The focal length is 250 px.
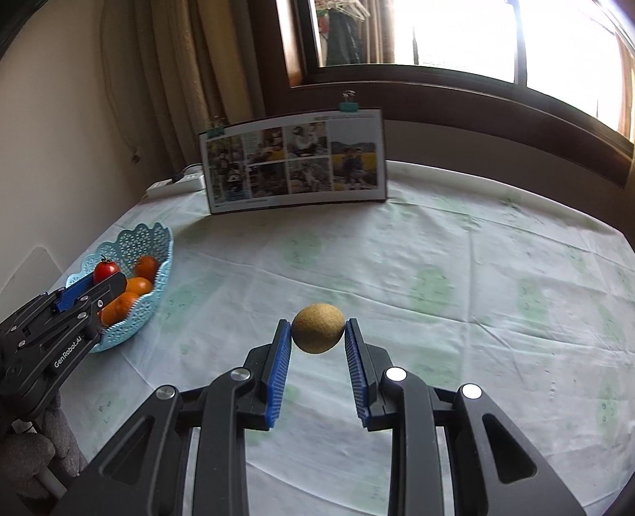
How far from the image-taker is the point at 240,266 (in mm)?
289

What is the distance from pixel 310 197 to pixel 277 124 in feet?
0.407

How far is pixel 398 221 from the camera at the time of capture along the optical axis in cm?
32.0

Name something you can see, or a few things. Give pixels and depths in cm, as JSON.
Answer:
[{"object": "pale patterned tablecloth", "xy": [443, 259], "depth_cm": 25.8}, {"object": "brown kiwi", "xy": [318, 328], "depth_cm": 11.4}, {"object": "basket", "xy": [150, 246], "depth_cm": 30.4}, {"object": "tomato", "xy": [106, 271], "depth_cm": 15.2}]

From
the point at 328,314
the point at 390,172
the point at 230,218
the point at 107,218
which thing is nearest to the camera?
the point at 328,314

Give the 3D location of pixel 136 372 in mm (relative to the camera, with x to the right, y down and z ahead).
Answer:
(-182, 114, 185)

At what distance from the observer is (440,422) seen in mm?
61

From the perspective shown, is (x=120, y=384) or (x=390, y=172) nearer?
(x=120, y=384)

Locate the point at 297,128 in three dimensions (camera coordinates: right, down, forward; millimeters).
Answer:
(-29, -190, 335)

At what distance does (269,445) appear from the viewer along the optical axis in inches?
5.47

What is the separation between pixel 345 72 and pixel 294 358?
2.778 feet

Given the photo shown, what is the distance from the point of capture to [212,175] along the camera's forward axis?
0.374 m

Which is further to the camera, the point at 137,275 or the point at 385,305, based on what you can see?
the point at 137,275

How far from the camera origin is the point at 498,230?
284 millimetres

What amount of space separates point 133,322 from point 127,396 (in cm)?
7.8

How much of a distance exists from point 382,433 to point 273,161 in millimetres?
363

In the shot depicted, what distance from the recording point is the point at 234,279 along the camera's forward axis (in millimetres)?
274

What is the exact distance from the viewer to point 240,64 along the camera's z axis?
23.71 inches
